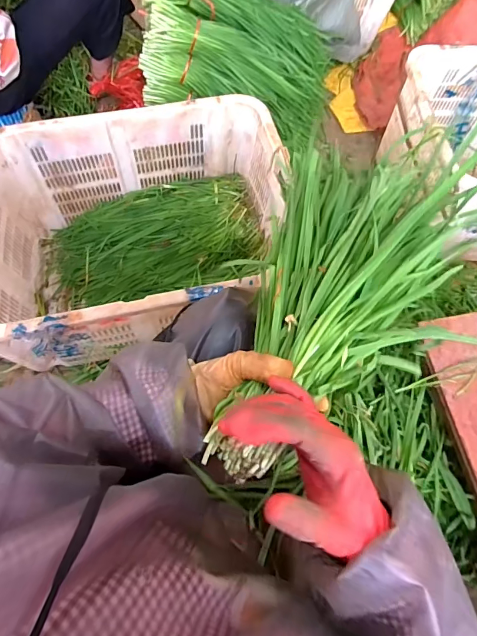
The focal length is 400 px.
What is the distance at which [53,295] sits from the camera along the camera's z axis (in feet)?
3.309

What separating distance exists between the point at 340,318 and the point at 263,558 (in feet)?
0.922

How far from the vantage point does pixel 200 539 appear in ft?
1.327

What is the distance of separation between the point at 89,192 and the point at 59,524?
0.908m

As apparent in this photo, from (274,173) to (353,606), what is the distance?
2.333 ft

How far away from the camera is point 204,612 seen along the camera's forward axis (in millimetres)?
289

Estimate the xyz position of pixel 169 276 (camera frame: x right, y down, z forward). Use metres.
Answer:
(-0.181, -0.117, 1.012)

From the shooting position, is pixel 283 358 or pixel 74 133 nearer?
pixel 283 358

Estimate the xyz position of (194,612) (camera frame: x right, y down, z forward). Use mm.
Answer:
(-29, 176, 282)

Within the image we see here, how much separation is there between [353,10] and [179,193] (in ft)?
2.740

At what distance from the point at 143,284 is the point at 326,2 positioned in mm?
989

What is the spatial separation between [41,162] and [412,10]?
1.451m

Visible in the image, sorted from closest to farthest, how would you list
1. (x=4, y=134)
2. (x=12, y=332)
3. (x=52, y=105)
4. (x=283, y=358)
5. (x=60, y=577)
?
(x=60, y=577), (x=283, y=358), (x=12, y=332), (x=4, y=134), (x=52, y=105)

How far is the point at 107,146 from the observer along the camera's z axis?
33.66 inches

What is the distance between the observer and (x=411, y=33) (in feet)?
4.552

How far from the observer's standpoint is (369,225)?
413 millimetres

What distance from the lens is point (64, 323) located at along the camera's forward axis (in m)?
0.621

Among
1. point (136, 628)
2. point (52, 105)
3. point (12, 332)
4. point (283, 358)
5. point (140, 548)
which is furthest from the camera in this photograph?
point (52, 105)

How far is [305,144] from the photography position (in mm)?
1088

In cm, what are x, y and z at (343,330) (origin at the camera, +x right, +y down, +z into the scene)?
(9.2, 0.6, 37.2)

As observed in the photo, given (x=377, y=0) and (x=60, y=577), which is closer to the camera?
(x=60, y=577)

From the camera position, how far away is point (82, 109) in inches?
45.11

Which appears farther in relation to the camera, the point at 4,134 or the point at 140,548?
the point at 4,134
